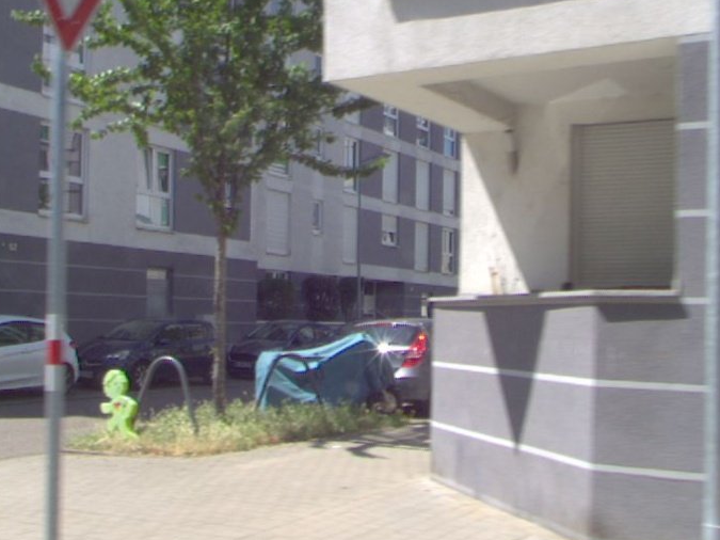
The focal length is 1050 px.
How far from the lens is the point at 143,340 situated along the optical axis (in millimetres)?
21862

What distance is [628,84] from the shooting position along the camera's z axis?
8632 millimetres

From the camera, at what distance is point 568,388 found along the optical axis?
22.8 ft

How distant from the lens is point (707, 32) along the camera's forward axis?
634 centimetres

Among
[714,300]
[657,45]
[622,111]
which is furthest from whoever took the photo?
[622,111]

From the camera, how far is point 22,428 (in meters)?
13.7

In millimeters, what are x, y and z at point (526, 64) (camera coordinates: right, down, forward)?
(1118, -1326, 7136)

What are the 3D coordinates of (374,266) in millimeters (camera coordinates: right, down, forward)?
(642, -127, 45491)

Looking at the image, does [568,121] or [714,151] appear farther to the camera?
[568,121]

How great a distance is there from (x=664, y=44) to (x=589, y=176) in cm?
282

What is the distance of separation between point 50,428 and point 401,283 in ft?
114

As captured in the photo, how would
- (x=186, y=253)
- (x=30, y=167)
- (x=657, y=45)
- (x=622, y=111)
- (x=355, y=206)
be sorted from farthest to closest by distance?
(x=355, y=206) > (x=186, y=253) > (x=30, y=167) > (x=622, y=111) > (x=657, y=45)

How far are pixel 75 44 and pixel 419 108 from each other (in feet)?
15.1

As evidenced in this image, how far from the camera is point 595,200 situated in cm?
938

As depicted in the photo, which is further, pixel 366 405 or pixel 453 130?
pixel 366 405

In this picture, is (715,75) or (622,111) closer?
(715,75)

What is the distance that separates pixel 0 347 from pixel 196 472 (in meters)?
10.0

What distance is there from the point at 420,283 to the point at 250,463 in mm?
39673

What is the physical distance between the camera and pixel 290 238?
3964cm

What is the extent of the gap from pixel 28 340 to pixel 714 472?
15.3m

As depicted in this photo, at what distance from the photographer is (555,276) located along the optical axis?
30.7 ft

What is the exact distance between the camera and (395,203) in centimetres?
4723

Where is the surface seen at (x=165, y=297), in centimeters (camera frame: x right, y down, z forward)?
(-549, 73, 2943)
